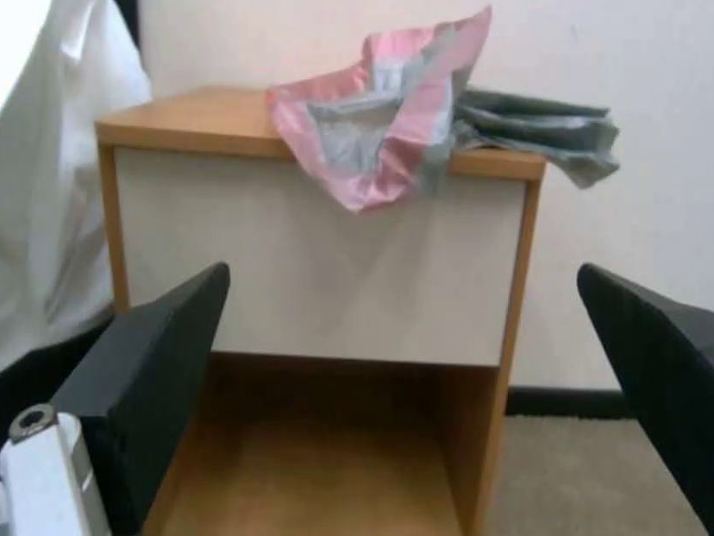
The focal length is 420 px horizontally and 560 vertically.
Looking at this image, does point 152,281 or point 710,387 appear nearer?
point 710,387

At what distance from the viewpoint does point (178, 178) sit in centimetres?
36.2

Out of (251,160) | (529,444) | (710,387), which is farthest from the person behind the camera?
(529,444)

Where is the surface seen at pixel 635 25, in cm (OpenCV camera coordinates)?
(41.6, -27.2, 62.0)

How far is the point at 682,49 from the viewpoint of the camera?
0.62m

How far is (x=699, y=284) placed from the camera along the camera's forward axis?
0.72 meters

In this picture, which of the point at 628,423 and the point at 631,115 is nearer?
the point at 631,115

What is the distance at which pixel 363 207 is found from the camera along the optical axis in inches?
11.50

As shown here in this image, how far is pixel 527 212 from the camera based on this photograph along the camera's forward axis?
38.4cm

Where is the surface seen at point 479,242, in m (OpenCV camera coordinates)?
(0.112, -0.018, 0.384)

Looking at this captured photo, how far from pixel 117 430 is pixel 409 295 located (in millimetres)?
332

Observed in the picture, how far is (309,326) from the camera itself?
0.40 m

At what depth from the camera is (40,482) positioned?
0.06 m

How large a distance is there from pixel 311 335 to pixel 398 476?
29.9 centimetres

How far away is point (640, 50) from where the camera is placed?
2.061ft

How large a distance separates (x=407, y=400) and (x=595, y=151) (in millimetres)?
451

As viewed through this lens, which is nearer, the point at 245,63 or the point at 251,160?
the point at 251,160

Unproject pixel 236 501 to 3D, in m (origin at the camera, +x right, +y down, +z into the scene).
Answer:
(-0.160, 0.232, 0.563)

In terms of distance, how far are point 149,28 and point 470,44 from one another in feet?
1.71

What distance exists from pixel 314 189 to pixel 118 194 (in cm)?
17.1

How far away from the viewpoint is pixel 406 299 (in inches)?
15.56

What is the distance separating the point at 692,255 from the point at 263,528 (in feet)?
2.48

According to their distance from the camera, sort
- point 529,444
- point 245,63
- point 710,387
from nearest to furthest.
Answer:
point 710,387
point 245,63
point 529,444
